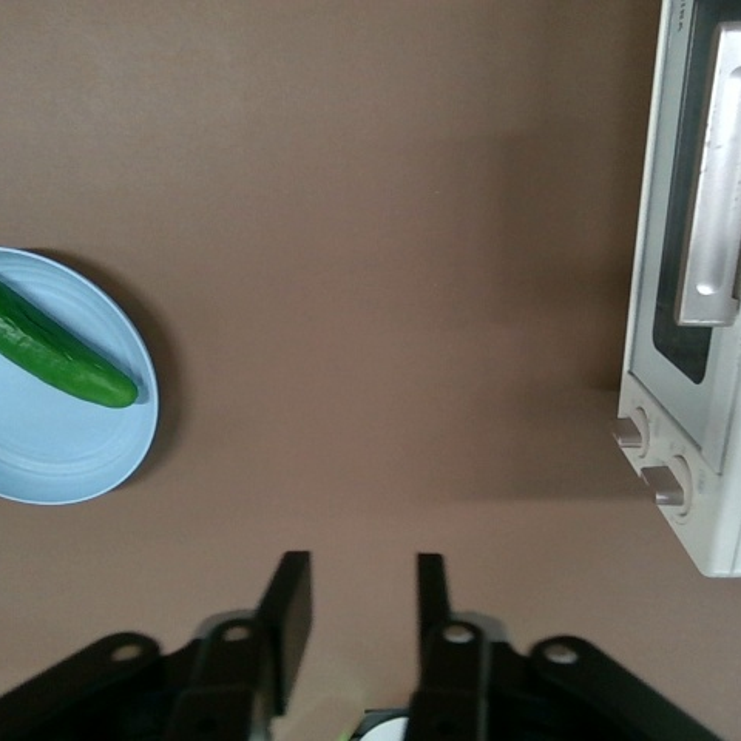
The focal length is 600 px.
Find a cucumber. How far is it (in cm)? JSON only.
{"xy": [3, 320], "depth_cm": 45.0}
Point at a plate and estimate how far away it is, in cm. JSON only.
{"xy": [23, 440], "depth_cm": 51.8}
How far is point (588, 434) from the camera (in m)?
0.519
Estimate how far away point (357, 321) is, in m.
0.484
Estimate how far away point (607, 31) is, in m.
0.413
